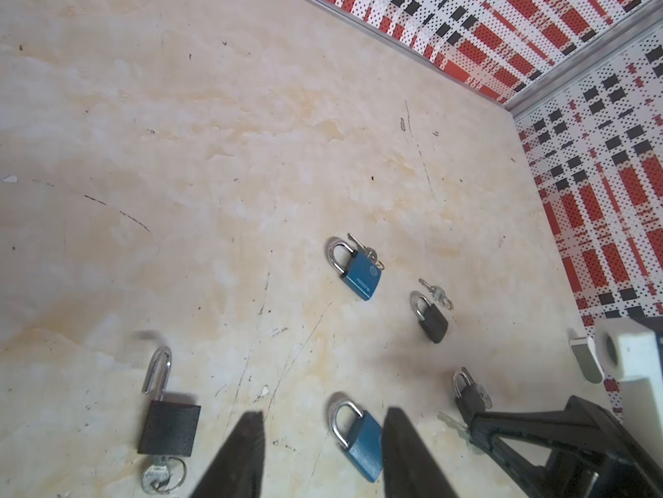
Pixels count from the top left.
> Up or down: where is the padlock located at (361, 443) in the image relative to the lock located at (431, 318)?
down
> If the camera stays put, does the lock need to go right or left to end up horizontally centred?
left
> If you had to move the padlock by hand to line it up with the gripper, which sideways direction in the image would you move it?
left
